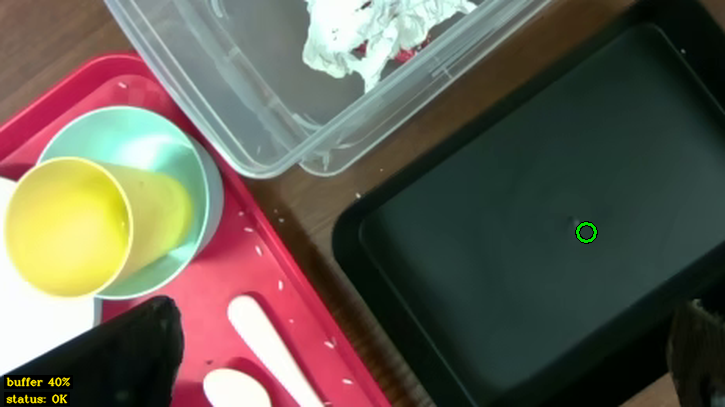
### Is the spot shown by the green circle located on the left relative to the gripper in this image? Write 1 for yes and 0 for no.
0

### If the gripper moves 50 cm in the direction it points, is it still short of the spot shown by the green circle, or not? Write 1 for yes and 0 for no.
0

